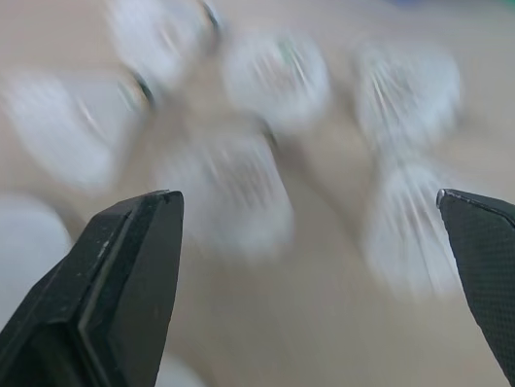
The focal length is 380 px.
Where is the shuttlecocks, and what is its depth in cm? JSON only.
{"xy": [274, 78], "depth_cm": 24.3}
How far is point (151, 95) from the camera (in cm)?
23.4
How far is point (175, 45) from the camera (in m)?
0.265
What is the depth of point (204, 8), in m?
0.297
